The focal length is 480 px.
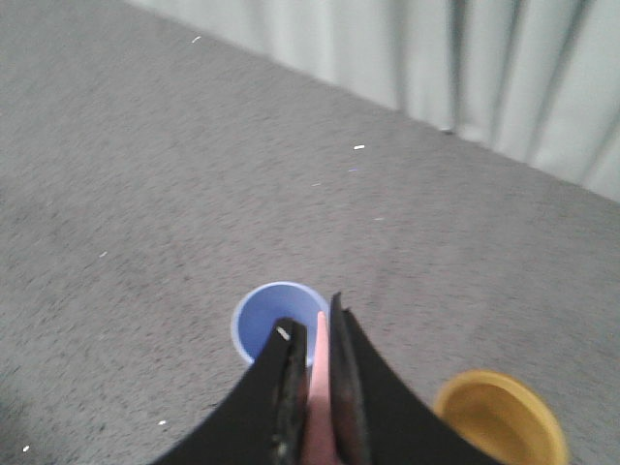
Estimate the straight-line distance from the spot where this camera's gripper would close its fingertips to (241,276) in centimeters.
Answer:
42.5

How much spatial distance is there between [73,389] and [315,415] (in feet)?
1.427

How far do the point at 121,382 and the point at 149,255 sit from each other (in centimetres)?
14.8

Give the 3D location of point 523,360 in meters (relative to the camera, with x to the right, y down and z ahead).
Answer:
(0.213, 0.137, 0.472)

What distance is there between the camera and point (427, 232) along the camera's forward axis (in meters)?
0.576

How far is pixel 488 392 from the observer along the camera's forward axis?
1.121 feet

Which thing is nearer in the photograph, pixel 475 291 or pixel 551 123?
pixel 475 291

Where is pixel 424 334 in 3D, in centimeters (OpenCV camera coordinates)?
(12.0, 11.6, 48.9)

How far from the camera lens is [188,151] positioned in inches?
26.12

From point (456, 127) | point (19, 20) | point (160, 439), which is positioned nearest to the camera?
point (160, 439)

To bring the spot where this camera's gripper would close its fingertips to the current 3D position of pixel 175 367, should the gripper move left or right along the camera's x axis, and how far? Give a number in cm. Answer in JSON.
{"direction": "left", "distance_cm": 13.1}

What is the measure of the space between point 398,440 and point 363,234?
0.510 m

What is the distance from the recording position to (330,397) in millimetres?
85

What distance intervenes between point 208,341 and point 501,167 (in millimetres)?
440

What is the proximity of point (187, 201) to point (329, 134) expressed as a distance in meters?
0.225

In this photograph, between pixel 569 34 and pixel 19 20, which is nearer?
pixel 569 34

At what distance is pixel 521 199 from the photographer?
60.9cm

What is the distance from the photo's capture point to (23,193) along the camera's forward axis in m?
0.613

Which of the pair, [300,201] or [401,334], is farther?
[300,201]

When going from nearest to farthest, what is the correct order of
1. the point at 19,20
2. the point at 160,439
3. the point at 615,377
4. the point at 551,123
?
the point at 160,439, the point at 615,377, the point at 551,123, the point at 19,20

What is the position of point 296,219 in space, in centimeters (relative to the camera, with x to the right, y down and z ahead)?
(-1.2, -0.2, 58.7)

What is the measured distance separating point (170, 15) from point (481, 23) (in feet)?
1.951

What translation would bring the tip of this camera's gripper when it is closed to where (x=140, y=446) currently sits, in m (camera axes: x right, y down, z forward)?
(-0.148, 0.165, 0.305)

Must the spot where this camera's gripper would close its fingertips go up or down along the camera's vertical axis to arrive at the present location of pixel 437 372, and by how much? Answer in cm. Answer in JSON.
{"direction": "down", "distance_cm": 11.4}

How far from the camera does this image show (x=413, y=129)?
69.4 centimetres

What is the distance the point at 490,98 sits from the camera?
611 millimetres

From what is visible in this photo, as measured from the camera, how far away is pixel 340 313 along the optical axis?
0.365 feet
